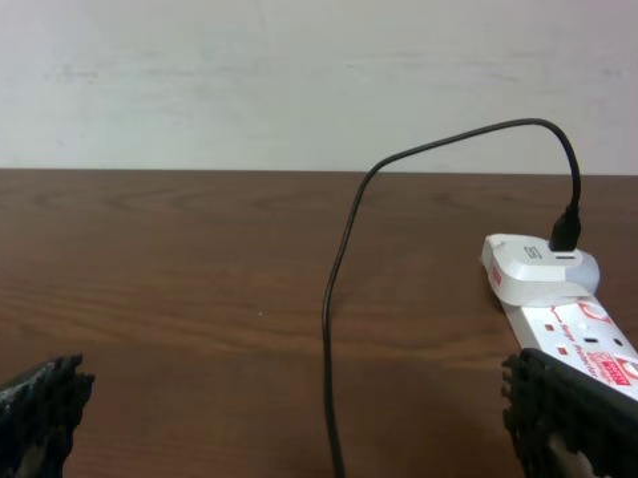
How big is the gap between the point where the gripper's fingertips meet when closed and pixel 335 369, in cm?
22.9

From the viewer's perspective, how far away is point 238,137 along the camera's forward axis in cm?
60.6

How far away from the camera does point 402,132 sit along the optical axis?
589mm

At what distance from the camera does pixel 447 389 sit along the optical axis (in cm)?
29.8

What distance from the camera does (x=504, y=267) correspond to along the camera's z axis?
333 mm

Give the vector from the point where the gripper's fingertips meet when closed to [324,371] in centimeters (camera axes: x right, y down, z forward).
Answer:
(1.1, 6.1, 21.9)

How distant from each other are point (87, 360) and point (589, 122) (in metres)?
0.63

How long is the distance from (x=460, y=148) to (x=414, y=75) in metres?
0.12

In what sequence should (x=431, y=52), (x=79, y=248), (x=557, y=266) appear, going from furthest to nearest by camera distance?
(x=431, y=52)
(x=79, y=248)
(x=557, y=266)

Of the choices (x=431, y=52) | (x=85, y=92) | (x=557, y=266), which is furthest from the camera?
(x=85, y=92)

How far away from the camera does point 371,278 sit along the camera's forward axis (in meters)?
0.41

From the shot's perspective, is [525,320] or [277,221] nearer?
[525,320]

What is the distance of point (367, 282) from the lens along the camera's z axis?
15.82 inches

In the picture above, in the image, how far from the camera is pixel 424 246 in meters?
0.45

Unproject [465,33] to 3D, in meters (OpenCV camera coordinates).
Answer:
(0.174, -0.245, 0.526)

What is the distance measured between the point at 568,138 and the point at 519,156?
6.1 cm

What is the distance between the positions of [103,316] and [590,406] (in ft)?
1.26

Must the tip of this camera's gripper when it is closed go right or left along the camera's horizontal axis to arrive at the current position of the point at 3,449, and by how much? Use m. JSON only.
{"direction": "left", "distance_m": 0.046}

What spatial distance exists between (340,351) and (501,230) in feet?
0.80

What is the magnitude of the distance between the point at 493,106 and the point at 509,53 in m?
0.06

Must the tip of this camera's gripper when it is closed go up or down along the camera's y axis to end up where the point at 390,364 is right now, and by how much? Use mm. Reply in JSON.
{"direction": "down", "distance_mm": 57}

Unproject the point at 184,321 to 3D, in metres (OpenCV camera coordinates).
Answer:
(-0.116, 0.071, 0.362)

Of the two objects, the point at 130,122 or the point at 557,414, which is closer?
the point at 557,414

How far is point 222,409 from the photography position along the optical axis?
0.29 meters

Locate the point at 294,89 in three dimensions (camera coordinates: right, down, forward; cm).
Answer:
(-3.3, -19.8, 56.9)

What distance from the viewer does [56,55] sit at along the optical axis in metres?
0.56
